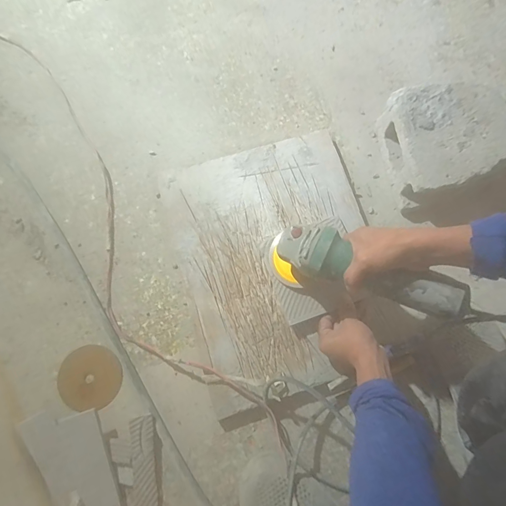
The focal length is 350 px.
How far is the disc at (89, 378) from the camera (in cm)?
56.5
